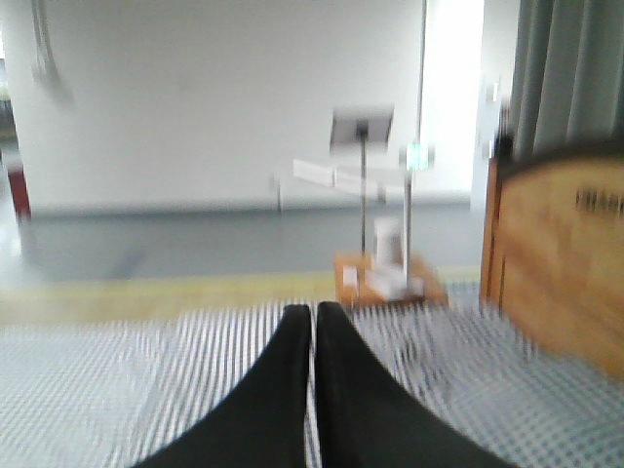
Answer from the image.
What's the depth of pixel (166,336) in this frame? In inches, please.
58.6 in

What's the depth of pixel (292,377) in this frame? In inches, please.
3.2 in

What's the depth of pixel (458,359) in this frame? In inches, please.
48.4 in

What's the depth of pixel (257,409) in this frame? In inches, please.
2.8 in

